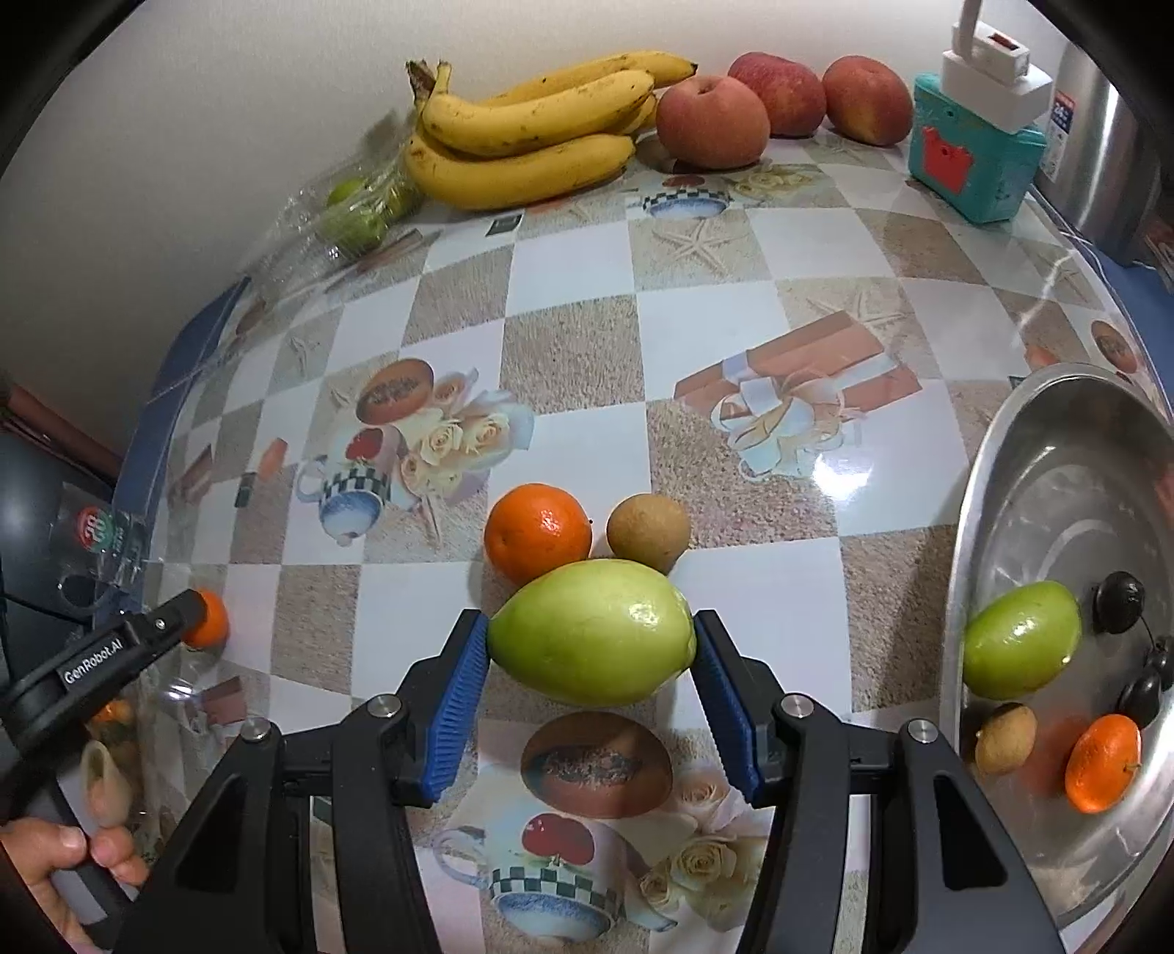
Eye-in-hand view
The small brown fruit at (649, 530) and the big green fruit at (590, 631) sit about 4.8 cm from each other.
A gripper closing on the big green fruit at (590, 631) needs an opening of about 3.8 cm.
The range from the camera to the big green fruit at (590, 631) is 10.0 cm.
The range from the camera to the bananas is 20.5 cm.
